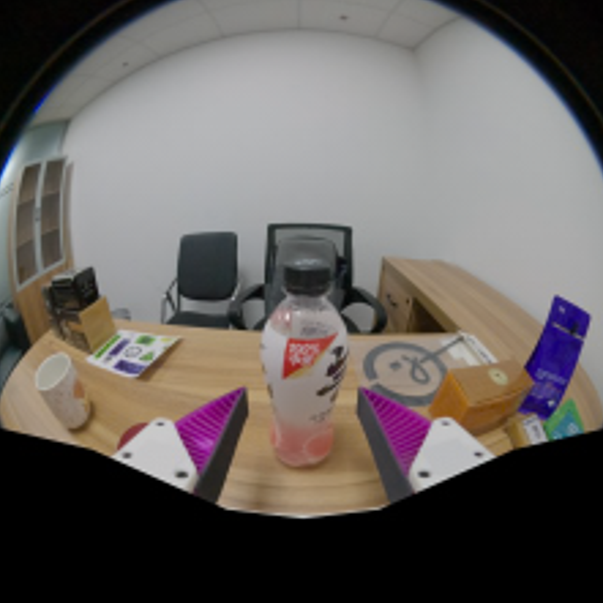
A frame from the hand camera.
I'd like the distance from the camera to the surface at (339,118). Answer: The surface at (339,118) has a depth from the camera of 1169 millimeters.
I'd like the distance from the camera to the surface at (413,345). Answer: The surface at (413,345) has a depth from the camera of 434 millimeters.
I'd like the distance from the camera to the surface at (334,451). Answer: The surface at (334,451) has a depth from the camera of 232 millimeters.
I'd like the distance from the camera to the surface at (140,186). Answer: The surface at (140,186) has a depth from the camera of 1297 millimeters.
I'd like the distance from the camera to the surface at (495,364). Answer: The surface at (495,364) has a depth from the camera of 240 millimeters.
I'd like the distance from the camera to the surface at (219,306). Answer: The surface at (219,306) has a depth from the camera of 1620 millimeters.
